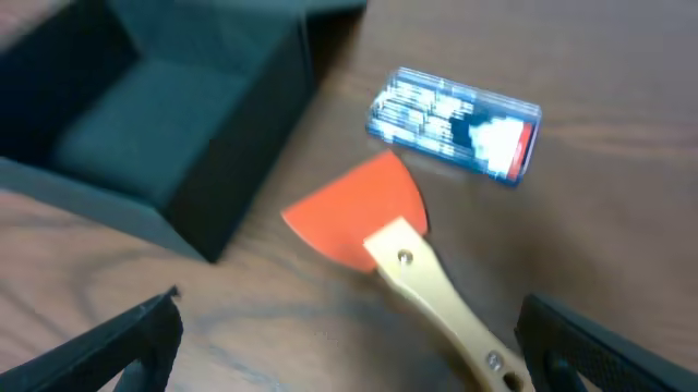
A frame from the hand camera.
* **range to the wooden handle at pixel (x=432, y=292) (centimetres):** 21
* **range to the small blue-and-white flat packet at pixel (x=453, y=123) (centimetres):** 30
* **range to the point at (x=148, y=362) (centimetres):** 8
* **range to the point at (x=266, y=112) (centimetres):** 24
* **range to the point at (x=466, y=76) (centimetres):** 33
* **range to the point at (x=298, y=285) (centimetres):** 23
